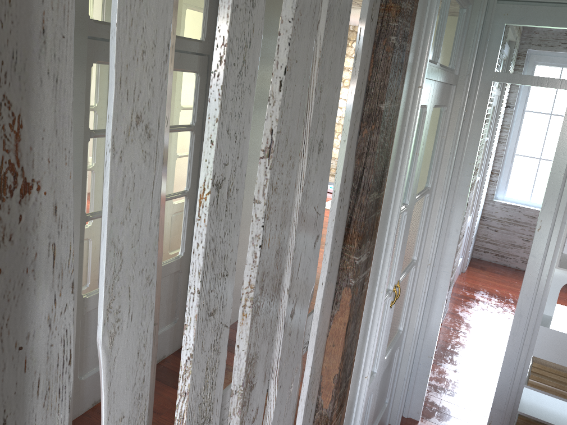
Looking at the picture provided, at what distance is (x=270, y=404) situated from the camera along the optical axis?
49.3 inches

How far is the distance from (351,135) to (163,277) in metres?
2.30

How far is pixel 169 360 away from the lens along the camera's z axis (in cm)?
351

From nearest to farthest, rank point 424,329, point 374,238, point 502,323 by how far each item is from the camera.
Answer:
1. point 374,238
2. point 424,329
3. point 502,323

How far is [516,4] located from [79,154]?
233 centimetres

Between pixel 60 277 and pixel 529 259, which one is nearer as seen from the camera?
pixel 60 277

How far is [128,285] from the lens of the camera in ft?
2.14

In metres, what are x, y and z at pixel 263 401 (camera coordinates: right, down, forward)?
(-0.05, 0.44, 1.18)

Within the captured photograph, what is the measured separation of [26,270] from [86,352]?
2.59 metres

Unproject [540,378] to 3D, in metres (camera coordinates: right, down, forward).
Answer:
(1.42, 0.92, 2.82)

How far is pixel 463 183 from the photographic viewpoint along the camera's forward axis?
283 centimetres

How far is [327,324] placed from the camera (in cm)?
150

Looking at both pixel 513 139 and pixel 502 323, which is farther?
pixel 513 139

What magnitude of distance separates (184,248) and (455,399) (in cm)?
214

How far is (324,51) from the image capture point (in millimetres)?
1020

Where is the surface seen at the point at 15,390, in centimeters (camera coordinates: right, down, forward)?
(-28, 18, 53)

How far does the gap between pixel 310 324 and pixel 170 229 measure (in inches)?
136

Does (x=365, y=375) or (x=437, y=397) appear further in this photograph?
(x=437, y=397)

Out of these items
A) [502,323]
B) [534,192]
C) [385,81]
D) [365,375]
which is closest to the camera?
[385,81]

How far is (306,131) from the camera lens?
1048 millimetres

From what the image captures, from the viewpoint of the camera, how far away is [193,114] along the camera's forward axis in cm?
316

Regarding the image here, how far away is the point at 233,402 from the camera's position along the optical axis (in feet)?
3.47

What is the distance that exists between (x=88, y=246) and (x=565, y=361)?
3.25m
